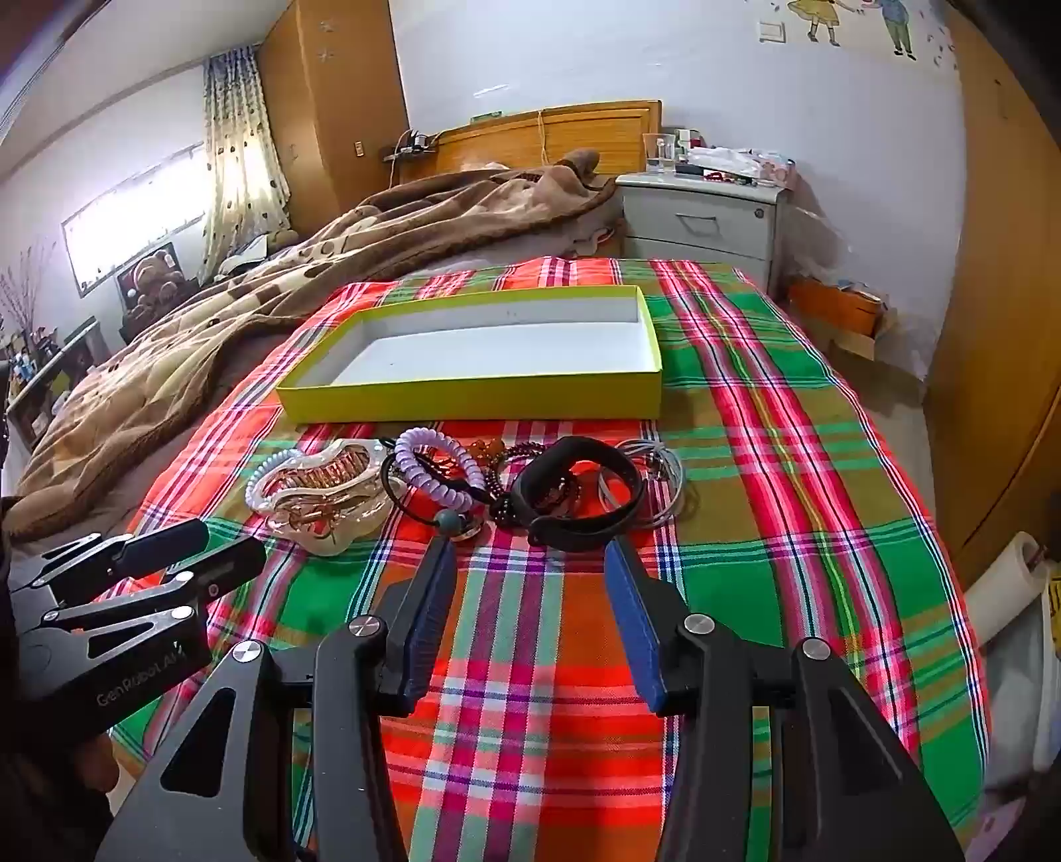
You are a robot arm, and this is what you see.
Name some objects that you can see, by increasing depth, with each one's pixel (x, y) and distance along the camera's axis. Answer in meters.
1. black wristband: [535, 479], 0.186 m
2. purple coil hair tie: [415, 475], 0.189 m
3. gray cable: [653, 455], 0.215 m
4. orange box: [856, 312], 0.828 m
5. gray nightstand: [667, 216], 0.843 m

